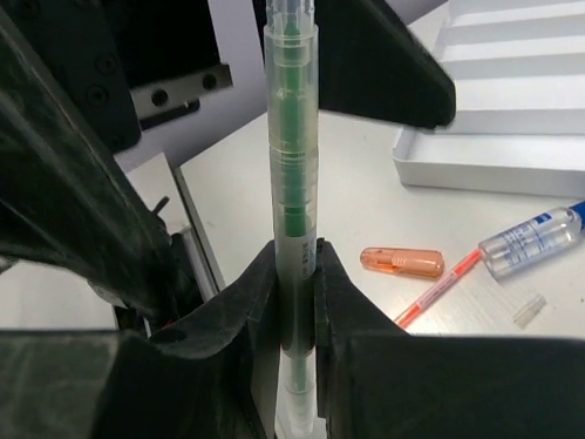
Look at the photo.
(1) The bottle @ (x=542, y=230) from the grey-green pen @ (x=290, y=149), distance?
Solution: Just about 15.2 inches.
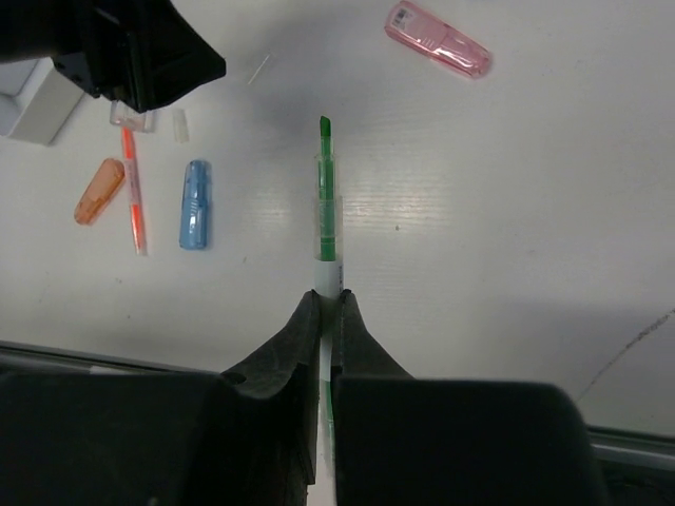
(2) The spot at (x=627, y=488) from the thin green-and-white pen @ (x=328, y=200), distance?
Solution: Just about 10.9 inches.
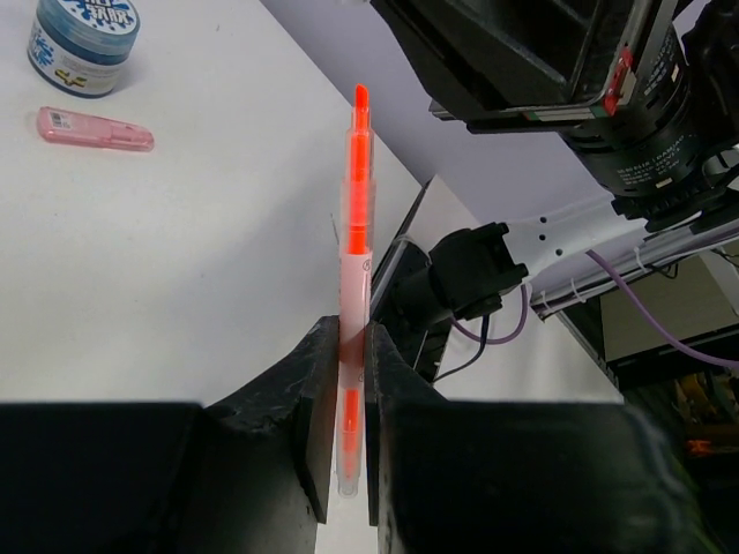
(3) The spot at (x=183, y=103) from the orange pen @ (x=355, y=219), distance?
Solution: Just about 15.9 inches.
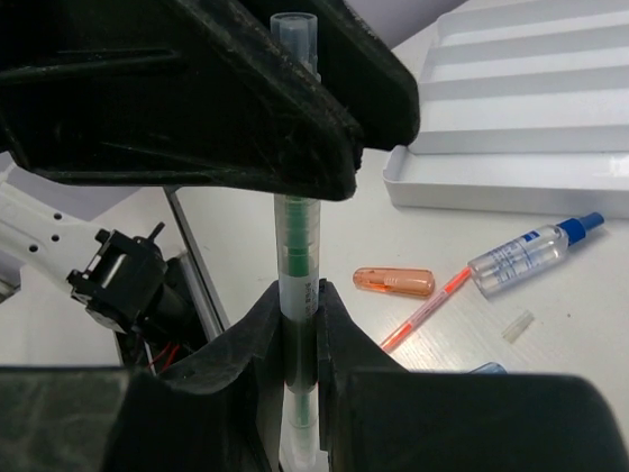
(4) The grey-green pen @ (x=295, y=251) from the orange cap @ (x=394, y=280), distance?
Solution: Just about 14.2 inches.
